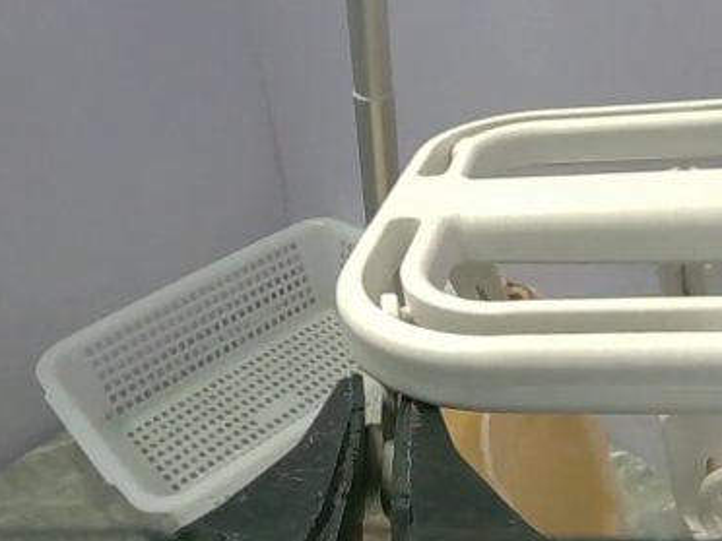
Query: Would you say the spot at (222,154) or the spot at (451,142) is farther from the camera?
A: the spot at (222,154)
B: the spot at (451,142)
Result: A
Query: Depth to the spot at (387,280), please.
A: 157 mm
B: 96 mm
Result: A
Query: What's the straight distance from the spot at (451,142) over to the spot at (65,493)?
A: 150 mm
B: 311 mm
C: 1328 mm
D: 642 mm
Result: D
